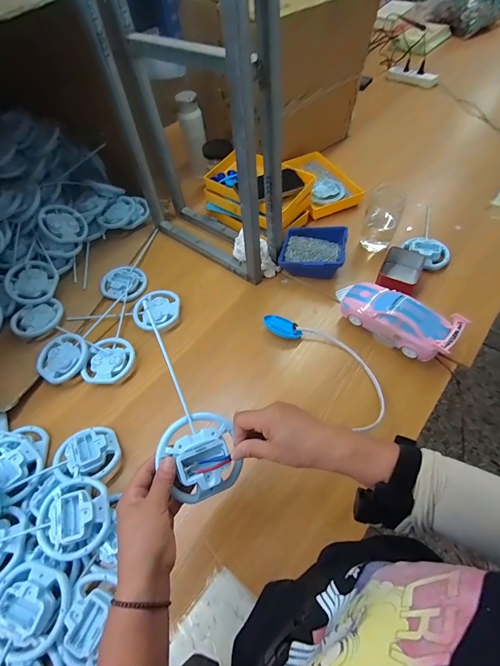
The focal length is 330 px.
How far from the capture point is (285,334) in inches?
25.24

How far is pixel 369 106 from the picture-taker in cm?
119.8

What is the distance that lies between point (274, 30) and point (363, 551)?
645 mm

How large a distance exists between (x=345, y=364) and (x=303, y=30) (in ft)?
2.432

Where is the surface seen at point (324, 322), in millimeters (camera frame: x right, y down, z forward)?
(150, -21, 658)

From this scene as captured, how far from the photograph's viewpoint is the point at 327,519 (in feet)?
1.656

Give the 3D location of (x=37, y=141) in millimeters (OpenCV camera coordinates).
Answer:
(-517, -467, 795)

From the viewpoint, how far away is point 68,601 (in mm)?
436

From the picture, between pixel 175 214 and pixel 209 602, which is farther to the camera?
pixel 175 214

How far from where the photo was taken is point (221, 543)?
481 millimetres

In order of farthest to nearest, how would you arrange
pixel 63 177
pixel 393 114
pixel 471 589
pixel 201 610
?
pixel 393 114 > pixel 63 177 > pixel 201 610 > pixel 471 589

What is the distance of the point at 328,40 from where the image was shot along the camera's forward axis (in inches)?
29.44

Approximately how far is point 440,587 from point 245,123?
1.746 ft

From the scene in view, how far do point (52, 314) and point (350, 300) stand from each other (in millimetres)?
624

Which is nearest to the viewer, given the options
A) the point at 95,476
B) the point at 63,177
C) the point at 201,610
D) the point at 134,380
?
the point at 201,610

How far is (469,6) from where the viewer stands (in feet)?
3.719

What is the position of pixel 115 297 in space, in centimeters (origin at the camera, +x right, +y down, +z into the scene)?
(-30.7, -8.1, 74.4)

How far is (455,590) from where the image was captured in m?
0.180

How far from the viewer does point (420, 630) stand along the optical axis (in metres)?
0.172

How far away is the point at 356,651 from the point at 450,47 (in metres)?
1.710

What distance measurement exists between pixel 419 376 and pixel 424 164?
87.0 centimetres

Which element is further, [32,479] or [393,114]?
[393,114]

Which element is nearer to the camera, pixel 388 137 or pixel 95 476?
pixel 95 476
